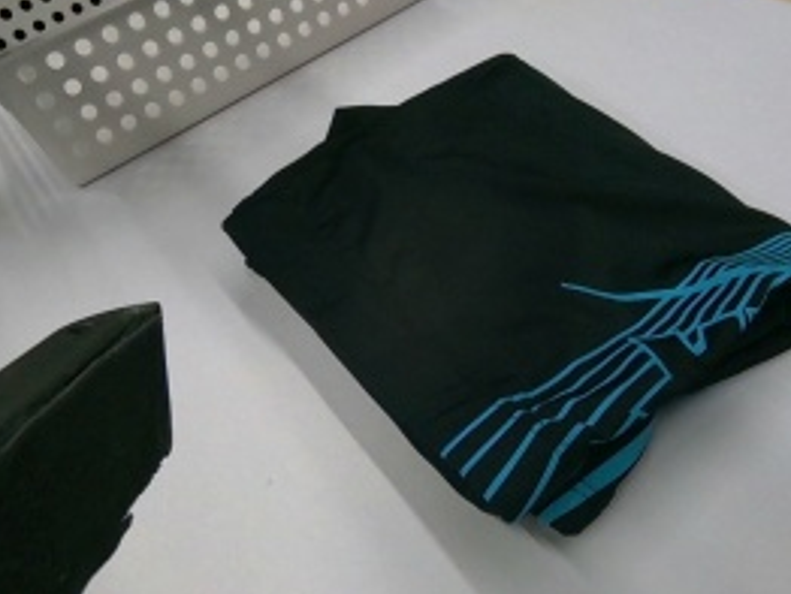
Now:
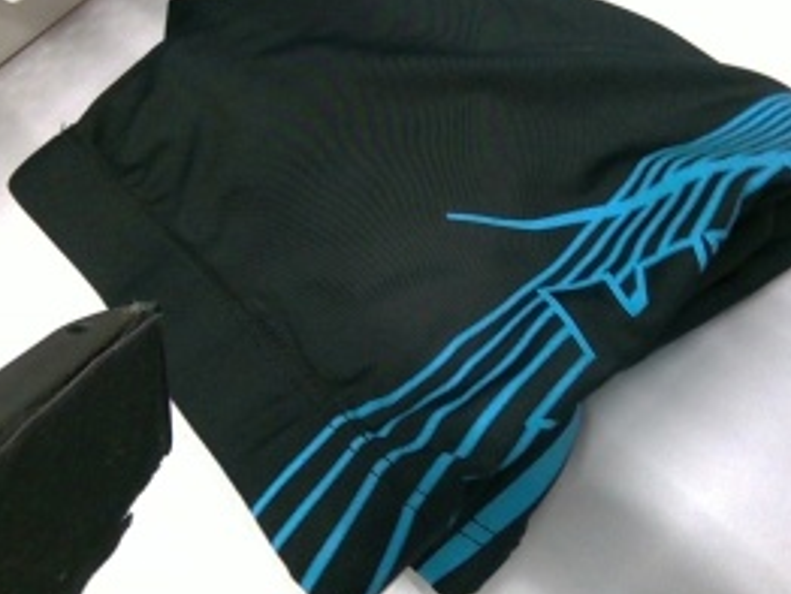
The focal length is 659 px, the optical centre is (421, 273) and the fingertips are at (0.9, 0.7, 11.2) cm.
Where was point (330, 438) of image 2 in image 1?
[497, 410]
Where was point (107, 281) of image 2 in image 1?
[306, 303]
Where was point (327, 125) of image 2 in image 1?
[470, 214]
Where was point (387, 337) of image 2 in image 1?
[525, 356]
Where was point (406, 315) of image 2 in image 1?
[536, 344]
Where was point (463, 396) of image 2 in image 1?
[585, 393]
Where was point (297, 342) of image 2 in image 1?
[460, 354]
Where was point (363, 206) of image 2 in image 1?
[499, 271]
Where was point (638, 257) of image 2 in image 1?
[699, 321]
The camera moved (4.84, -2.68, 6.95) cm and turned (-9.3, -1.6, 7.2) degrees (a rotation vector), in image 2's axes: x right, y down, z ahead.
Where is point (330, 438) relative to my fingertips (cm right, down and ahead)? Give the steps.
Match in image 1: (497, 410)
Lens distortion: small
Without the rotation = (497, 410) rotated by (9.3, 1.6, -7.2) degrees = (524, 290)
Disparity in x = 524 - 330 = 194 px
Pixels from centre = 524 - 421 = 103 px
Depth = (focal length * move right - pixels from centre * move ahead) / disparity = (659 * 4.84 - 103 * 6.95) / 194 = (3189.56 - 715.85) / 194 = 2473.71 / 194 = 12.8 cm
Right of the camera = (x - centre x) * depth / focal length = (330 - 421) * 12.8 / 659 = -1.8 cm
Down from the camera = (y - centre y) * depth / focal length = (438 - 273) * 12.8 / 659 = 3.2 cm
Offset = (right, down, depth) - fingertips = (-1.8, 3.2, 12.8) - (0.9, 0.7, 11.2) = (-2.7, 2.5, 1.6) cm
Would the fingertips close on that exact spot? no
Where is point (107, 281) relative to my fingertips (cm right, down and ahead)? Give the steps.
Match in image 1: (306, 303)
Lens distortion: small
Without the rotation = (306, 303) rotated by (9.3, 1.6, -7.2) degrees = (322, 209)
Disparity in x = 322 - 107 = 215 px
Pixels from centre = 322 - 421 = -99 px
Depth = (focal length * move right - pixels from centre * move ahead) / disparity = (659 * 4.84 - (-99) * 6.95) / 215 = (3189.56 - (-688.05)) / 215 = 3877.61 / 215 = 18.0 cm
Right of the camera = (x - centre x) * depth / focal length = (107 - 421) * 18.0 / 659 = -8.6 cm
Down from the camera = (y - centre y) * depth / focal length = (281 - 273) * 18.0 / 659 = 0.2 cm
Offset = (right, down, depth) - fingertips = (-8.6, 0.2, 18.0) - (0.9, 0.7, 11.2) = (-9.5, -0.5, 6.8) cm
Would the fingertips close on that exact spot? no
